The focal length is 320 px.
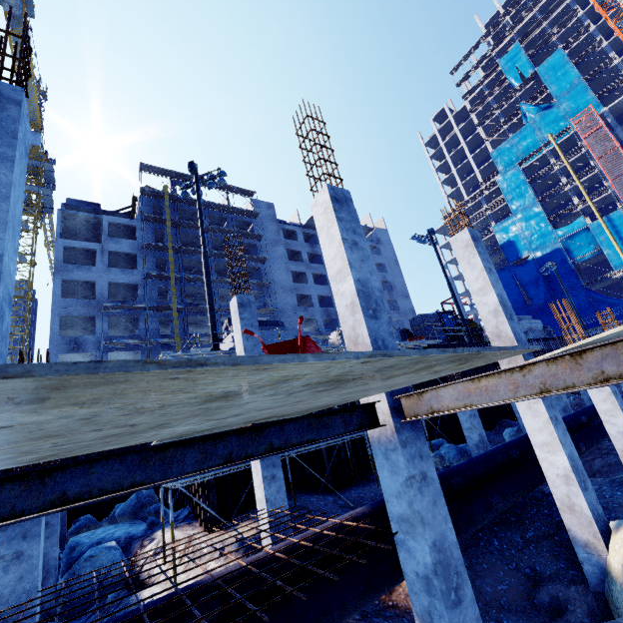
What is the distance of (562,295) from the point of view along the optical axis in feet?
166

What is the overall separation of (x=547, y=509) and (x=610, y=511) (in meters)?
1.44

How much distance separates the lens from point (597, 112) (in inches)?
1925

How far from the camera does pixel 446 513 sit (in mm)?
4594

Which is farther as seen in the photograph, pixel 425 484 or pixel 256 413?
pixel 425 484

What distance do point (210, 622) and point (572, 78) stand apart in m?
79.5

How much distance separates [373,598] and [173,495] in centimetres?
1282

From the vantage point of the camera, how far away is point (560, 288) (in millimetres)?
50864

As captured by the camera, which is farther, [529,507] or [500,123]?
[500,123]

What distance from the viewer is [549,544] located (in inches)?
329

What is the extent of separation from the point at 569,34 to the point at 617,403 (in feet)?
260

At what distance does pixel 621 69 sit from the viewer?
164 feet

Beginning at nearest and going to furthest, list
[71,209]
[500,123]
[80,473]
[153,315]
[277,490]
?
[80,473], [277,490], [153,315], [71,209], [500,123]

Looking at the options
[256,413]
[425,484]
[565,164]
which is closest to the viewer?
[256,413]

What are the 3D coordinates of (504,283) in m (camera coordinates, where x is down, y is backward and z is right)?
(-5.11, -57.80, 34.96)

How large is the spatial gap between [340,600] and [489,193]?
72615 mm

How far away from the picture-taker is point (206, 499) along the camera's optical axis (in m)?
11.4

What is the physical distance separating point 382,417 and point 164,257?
133 ft

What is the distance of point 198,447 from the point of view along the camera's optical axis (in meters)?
3.47

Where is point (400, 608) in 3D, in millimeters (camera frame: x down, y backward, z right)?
(6763, -7196, 2031)

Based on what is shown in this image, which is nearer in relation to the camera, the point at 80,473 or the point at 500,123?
the point at 80,473

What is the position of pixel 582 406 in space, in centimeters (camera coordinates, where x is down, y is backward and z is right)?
(735, -2445, 2085)

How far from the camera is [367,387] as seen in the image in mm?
2115
